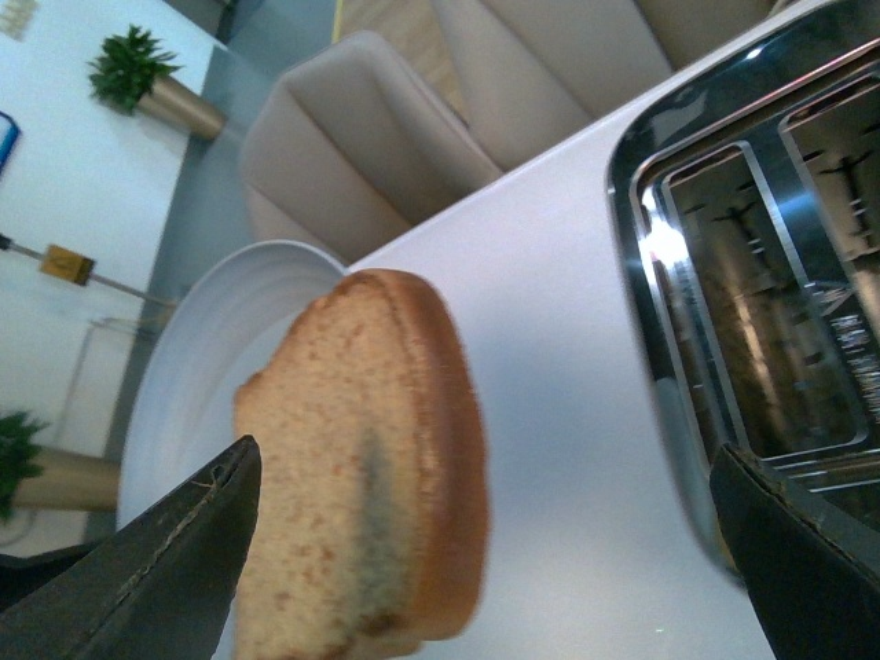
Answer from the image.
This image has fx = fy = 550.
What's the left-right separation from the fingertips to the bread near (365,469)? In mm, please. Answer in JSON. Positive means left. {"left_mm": 27}
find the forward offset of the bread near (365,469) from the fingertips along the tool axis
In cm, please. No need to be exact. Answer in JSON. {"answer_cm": 3}
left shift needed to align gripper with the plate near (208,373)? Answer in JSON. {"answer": true}
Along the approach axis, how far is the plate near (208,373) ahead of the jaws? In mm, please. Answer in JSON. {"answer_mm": 172}
